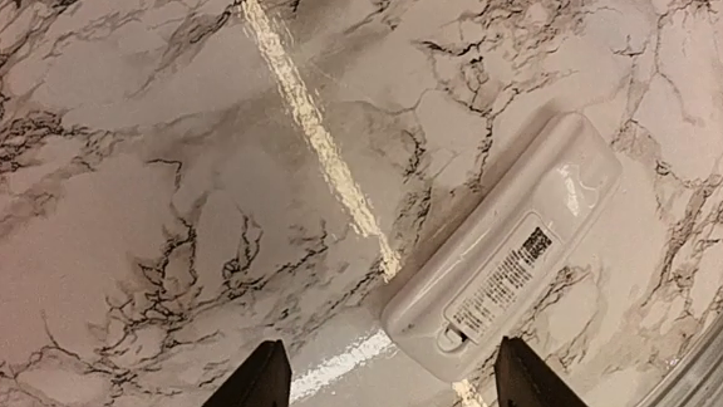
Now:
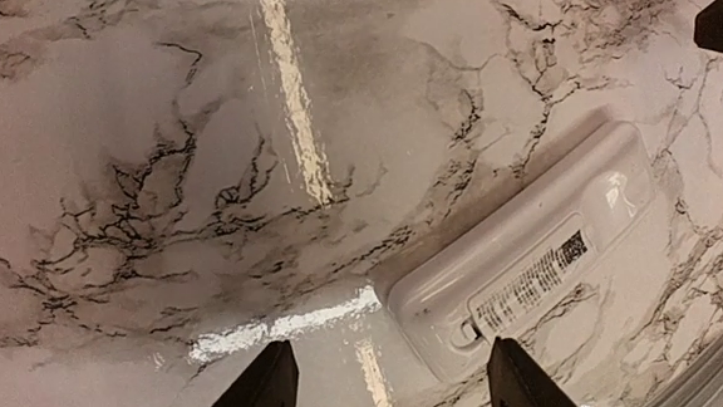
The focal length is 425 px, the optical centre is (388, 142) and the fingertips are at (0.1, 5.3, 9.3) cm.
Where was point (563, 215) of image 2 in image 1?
[518, 218]
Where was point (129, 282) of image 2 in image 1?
[173, 349]
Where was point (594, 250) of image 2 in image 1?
[560, 240]
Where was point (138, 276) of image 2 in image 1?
[179, 344]
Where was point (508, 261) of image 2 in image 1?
[474, 270]
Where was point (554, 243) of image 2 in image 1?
[514, 244]
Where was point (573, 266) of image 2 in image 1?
[541, 260]
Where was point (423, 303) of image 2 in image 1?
[406, 320]
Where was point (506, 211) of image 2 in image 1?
[466, 225]
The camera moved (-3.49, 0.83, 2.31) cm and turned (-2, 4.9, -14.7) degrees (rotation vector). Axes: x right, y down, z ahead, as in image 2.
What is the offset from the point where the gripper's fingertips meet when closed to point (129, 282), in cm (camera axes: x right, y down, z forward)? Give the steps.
Match in image 1: (173, 349)
Lens distortion: too large to triangulate
Depth by eye ≈ 12.2 cm
Right of the camera ≈ -8.9 cm
Down from the camera ≈ 4.8 cm
Offset = (right, down, depth) − fingertips = (-8.9, 4.8, 12.2) − (0.1, 5.3, 9.3) = (-9.0, -0.5, 2.9) cm
Between the fingers? no
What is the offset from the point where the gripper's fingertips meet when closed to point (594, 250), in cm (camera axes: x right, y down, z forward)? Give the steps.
Match in image 1: (560, 240)
Lens distortion: too large to triangulate
Depth by eye ≈ 15.1 cm
Right of the camera ≈ 8.2 cm
Down from the camera ≈ 4.3 cm
Offset = (right, down, depth) − fingertips = (8.2, 4.3, 15.1) − (0.1, 5.3, 9.3) = (8.1, -1.0, 5.8) cm
Between the fingers? no
